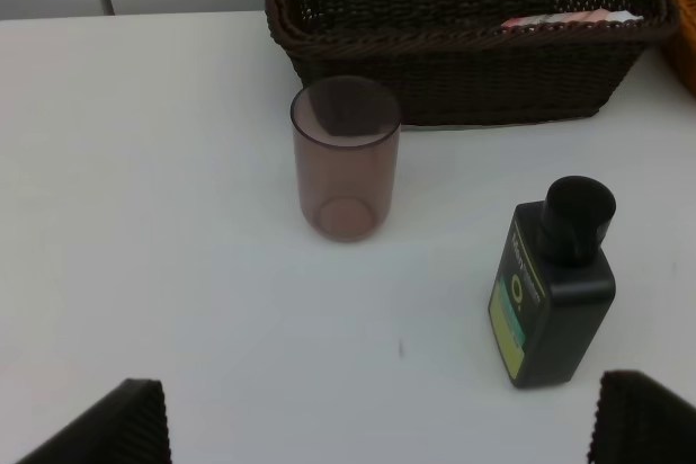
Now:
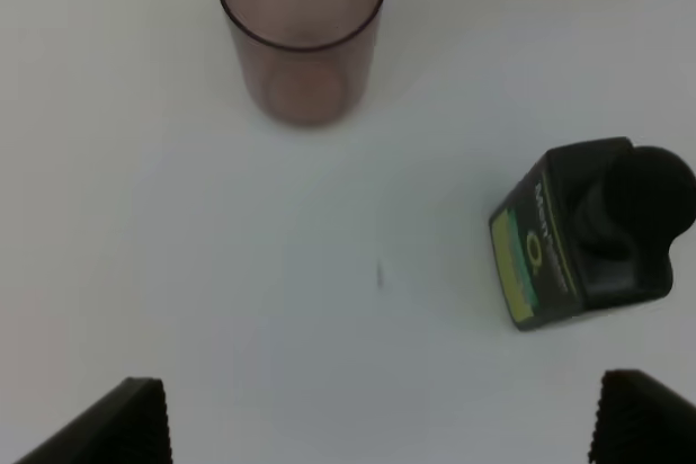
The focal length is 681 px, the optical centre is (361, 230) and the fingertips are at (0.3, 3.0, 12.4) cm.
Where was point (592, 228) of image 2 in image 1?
[548, 233]
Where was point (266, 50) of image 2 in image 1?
[320, 150]
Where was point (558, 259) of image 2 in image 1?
[531, 278]
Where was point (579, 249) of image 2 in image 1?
[543, 261]
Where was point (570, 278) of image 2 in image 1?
[540, 286]
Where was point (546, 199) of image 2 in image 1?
[519, 240]
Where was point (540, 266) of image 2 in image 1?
[521, 300]
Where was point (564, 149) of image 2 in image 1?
[528, 205]
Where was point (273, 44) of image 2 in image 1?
[325, 144]
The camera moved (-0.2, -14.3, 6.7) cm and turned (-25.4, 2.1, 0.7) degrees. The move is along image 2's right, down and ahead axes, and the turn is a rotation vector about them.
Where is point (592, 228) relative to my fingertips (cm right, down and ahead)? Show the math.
Match in image 1: (548, 233)
Lens distortion: small
Corrected for the turn = (548, 233) rotated by (25.4, -2.1, -0.7) degrees = (537, -91)
Disparity in y = -91 − 228 = -319 px
Pixels from centre = -91 − 230 = -321 px
Depth = (focal length × move down − pixels from centre × move ahead) ÷ disparity = (681 × (-14.3) − (-321) × 6.7) ÷ (-319) = (-9738.3 − (-2150.7)) ÷ (-319) = -7587.6 ÷ (-319) = 23.8 cm
Right of the camera = (x − centre x) × depth ÷ focal length = (592 − 361) × 23.8 ÷ 681 = 8.1 cm
Down from the camera = (y − centre y) × depth ÷ focal length = (228 − 230) × 23.8 ÷ 681 = -0.1 cm
Offset = (right, down, depth) − fingertips = (8.1, -0.1, 23.8) − (0.3, 3.0, 12.4) = (7.8, -3.1, 11.4) cm
If I closed now, would that point be between the fingertips? no
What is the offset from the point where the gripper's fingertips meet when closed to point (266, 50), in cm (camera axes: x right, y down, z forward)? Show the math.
Match in image 1: (320, 150)
Lens distortion: small
Corrected for the turn = (320, 150) rotated by (25.4, -2.1, -0.7) degrees = (282, -197)
Disparity in y = -197 − 50 = -247 px
Pixels from centre = -197 − 230 = -427 px
Depth = (focal length × move down − pixels from centre × move ahead) ÷ disparity = (681 × (-14.3) − (-427) × 6.7) ÷ (-247) = (-9738.3 − (-2860.9)) ÷ (-247) = -6877.4 ÷ (-247) = 27.8 cm
Right of the camera = (x − centre x) × depth ÷ focal length = (266 − 361) × 27.8 ÷ 681 = -3.9 cm
Down from the camera = (y − centre y) × depth ÷ focal length = (50 − 230) × 27.8 ÷ 681 = -7.3 cm
Offset = (right, down, depth) − fingertips = (-3.9, -7.3, 27.8) − (0.3, 3.0, 12.4) = (-4.2, -10.3, 15.4) cm
If I closed now, would that point be between the fingertips? no
